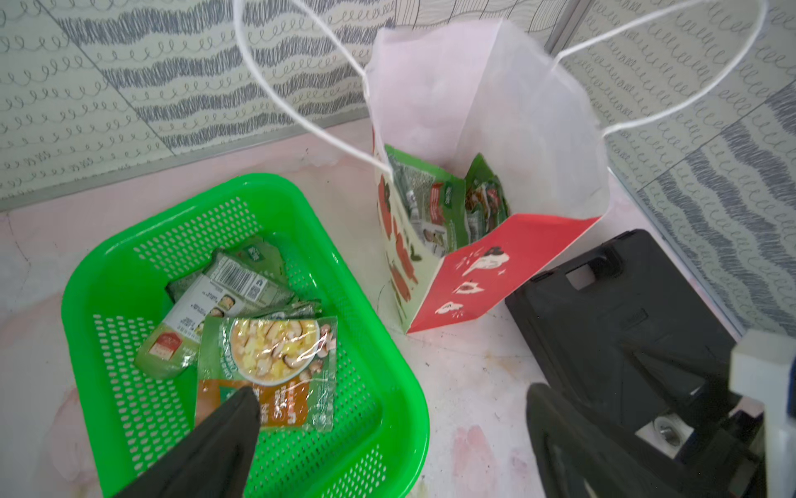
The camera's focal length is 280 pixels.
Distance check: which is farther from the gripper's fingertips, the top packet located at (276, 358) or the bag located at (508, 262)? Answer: The top packet.
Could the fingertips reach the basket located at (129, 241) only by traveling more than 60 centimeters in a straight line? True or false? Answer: False.
